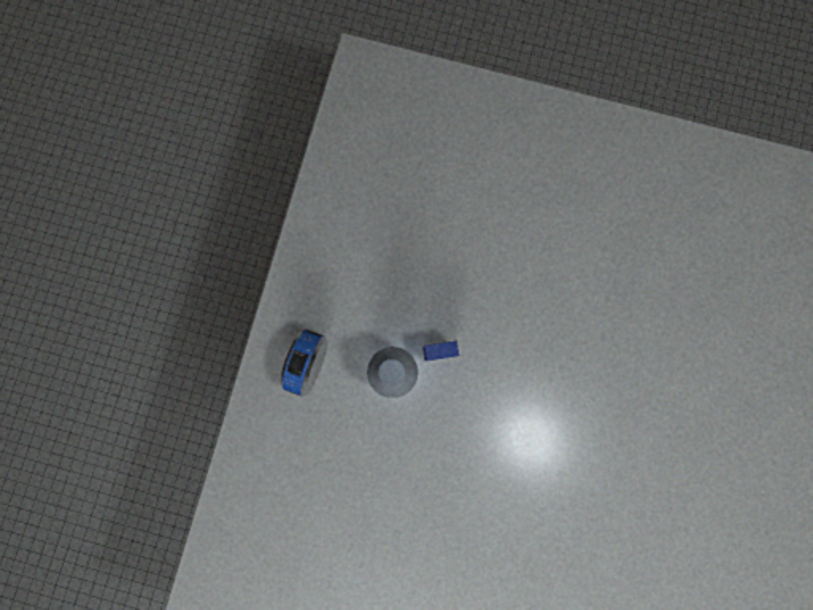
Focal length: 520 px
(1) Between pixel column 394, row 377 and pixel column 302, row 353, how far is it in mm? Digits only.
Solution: 132
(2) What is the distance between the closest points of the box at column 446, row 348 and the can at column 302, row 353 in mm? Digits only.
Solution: 129
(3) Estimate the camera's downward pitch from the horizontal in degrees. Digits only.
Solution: 83
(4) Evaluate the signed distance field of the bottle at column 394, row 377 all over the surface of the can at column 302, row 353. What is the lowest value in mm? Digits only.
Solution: 67
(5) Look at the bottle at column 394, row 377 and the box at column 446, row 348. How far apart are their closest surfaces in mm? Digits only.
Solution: 13
